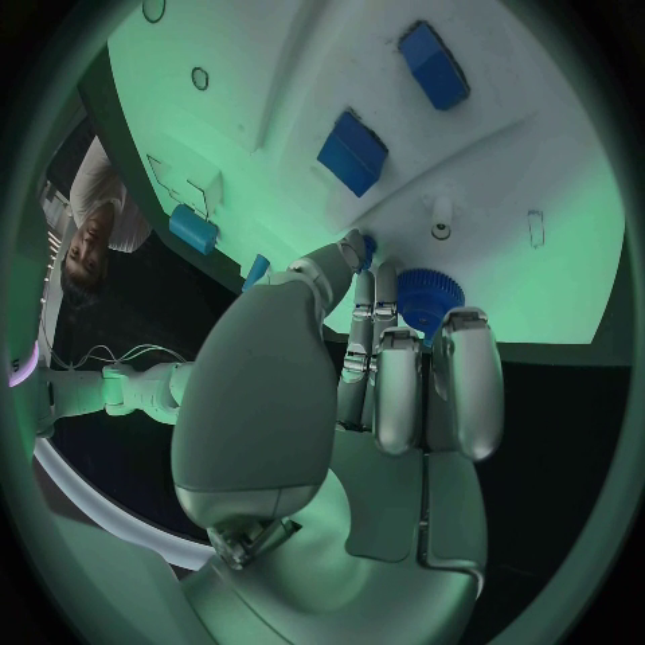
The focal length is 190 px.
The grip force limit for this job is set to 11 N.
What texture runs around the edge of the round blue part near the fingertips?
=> Its edge has a row of fine ridges or teeth.
For this image, determine the depth of the surface at 380,208. In inches, please. Use a full sentence.
=> The distance from the camera to the surface at 380,208 is 3.6 inches.
Say the depth of the surface at 184,203. In inches, please. Use a full sentence.
=> The depth of the surface at 184,203 is 6.1 inches.
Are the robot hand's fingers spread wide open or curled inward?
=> The fingers are curled inward, so the hand looks at least partly closed.
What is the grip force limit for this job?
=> The grip force limit is 11 N.
Of the surface at 329,208 and the surface at 448,203, which has the smaller depth? Use a full sentence.
=> Weighing the surface at 329,208 against the surface at 448,203 for camera distance, the nearer is the surface at 448,203.
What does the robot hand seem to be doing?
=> It seems to be handling small blue parts over a pale work surface.
Given 3.3 inches, is the spot seen at 430,294 nearer the camera than that? (Y/N)
=> N
